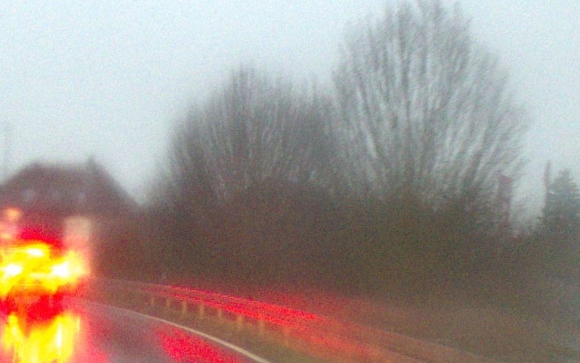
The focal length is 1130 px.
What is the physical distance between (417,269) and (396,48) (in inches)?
172

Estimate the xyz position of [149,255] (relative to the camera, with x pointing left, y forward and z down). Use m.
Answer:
(5.38, 42.98, 2.72)

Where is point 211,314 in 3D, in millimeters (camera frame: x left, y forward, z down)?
(2008, 28436, 3217)

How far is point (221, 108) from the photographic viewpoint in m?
34.7

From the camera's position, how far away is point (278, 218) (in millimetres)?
34025

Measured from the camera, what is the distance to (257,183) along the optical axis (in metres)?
33.6

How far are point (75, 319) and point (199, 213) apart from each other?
32.6 feet

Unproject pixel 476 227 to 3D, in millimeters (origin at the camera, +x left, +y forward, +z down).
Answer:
(-3961, 24075, 934)

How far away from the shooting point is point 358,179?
22.7 metres

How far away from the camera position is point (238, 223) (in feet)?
113

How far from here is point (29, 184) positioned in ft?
200

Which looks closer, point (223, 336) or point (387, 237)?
point (223, 336)

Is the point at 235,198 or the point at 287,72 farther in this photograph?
the point at 287,72

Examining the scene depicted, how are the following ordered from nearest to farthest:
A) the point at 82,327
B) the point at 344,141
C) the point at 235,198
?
the point at 344,141 → the point at 235,198 → the point at 82,327

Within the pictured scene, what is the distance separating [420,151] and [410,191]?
4.60ft

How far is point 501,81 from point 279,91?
1431 centimetres

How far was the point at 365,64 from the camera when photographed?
23.8 m

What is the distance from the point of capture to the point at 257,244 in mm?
35106

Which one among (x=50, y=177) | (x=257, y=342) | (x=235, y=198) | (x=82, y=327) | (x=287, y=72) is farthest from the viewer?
(x=50, y=177)

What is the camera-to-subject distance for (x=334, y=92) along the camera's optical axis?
24.5 meters

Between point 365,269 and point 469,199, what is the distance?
258 cm

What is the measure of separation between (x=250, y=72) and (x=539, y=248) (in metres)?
14.0
